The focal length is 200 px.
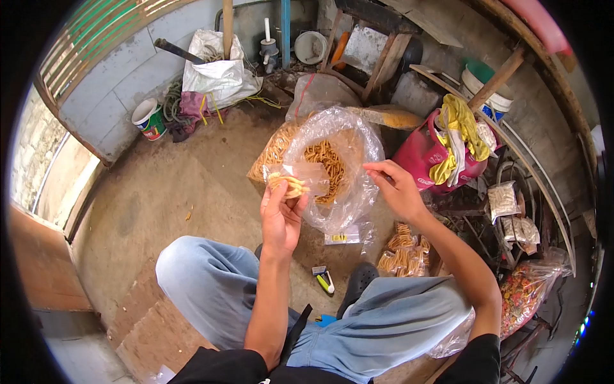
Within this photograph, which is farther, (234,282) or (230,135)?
(230,135)

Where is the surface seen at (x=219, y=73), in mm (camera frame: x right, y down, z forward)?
(-406, -568, 681)

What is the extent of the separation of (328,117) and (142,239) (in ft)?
3.180

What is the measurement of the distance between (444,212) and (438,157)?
46.9cm

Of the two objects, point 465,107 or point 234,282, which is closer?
point 234,282

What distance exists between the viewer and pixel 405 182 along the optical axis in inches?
12.03

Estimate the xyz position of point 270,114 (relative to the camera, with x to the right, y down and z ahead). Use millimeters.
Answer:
(-203, -444, 940)

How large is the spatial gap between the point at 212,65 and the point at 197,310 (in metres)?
0.894

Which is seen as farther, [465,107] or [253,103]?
[253,103]

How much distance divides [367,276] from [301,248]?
0.894ft

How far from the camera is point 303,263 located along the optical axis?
72.3 centimetres

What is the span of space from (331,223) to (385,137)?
49.9 cm

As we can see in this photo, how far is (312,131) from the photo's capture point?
1.815 feet

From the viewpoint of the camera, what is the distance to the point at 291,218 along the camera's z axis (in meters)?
0.363

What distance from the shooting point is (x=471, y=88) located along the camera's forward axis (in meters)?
0.529

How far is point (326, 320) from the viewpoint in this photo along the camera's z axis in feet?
2.072

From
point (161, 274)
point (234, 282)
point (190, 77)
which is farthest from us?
point (190, 77)

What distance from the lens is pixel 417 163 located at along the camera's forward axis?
64.5cm

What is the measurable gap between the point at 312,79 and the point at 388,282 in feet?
3.007

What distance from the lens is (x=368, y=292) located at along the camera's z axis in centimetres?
59.0

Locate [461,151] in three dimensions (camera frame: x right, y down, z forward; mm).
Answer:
(525, -166, 512)

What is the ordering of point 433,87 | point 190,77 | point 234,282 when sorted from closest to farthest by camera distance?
point 234,282 → point 190,77 → point 433,87

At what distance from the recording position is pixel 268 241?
322 mm
